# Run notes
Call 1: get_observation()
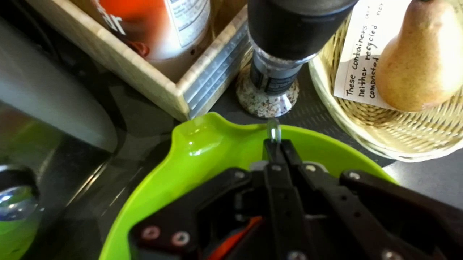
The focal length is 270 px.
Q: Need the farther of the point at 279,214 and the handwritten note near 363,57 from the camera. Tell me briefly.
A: Looks like the handwritten note near 363,57.
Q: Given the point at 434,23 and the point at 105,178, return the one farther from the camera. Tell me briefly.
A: Looks like the point at 105,178.
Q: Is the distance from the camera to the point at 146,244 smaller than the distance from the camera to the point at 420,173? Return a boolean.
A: True
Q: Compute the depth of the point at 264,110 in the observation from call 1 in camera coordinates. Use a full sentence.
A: The point at 264,110 in the observation from call 1 sits about 24.9 centimetres away.
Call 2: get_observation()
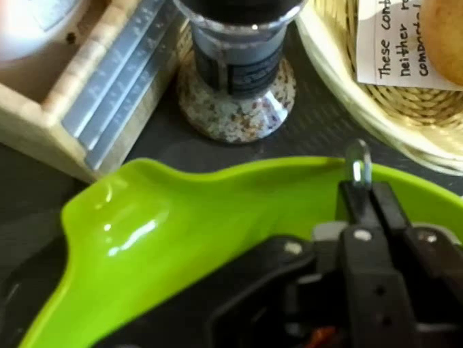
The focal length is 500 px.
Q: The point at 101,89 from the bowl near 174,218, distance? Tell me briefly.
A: About 5.6 centimetres apart.
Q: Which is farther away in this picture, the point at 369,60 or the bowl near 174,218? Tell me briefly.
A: The point at 369,60 is the more distant one.
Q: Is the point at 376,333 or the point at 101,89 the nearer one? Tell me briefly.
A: Closer: the point at 376,333
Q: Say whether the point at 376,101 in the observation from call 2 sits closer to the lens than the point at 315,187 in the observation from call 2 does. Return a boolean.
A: False
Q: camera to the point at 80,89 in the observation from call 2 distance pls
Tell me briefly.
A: Roughly 17.5 centimetres.
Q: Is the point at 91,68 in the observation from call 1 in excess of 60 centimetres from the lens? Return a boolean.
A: False
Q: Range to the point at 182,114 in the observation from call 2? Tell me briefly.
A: 26.3 centimetres, roughly.
